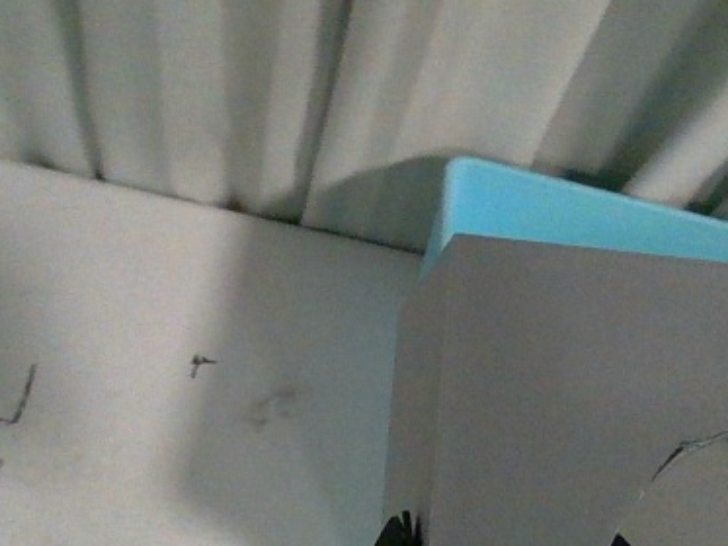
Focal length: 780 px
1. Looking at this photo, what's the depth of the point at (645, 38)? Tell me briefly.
I'd say 14.5 inches.
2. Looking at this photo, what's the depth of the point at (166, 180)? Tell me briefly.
I'd say 18.9 inches.
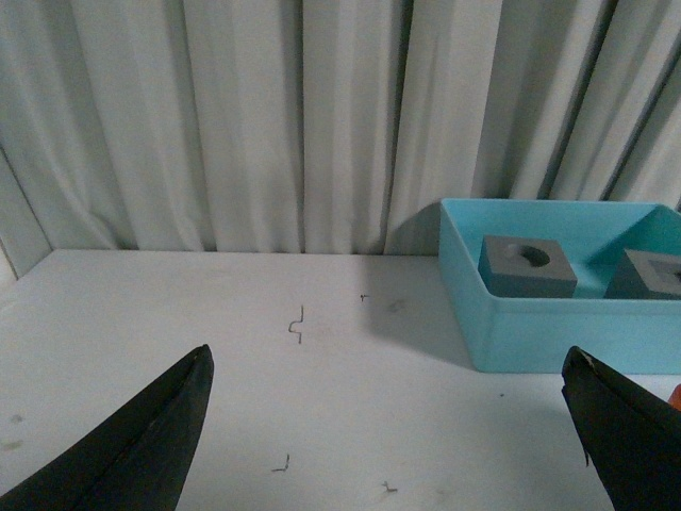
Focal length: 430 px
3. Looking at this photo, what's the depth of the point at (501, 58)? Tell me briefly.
I'd say 19.7 inches.
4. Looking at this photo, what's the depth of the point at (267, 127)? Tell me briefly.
I'd say 21.3 inches.
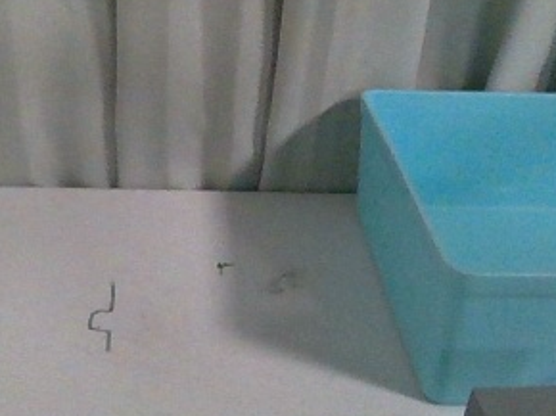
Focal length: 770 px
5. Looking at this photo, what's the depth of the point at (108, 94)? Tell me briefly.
I'd say 23.5 inches.
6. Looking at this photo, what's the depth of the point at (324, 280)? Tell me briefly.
I'd say 22.1 inches.
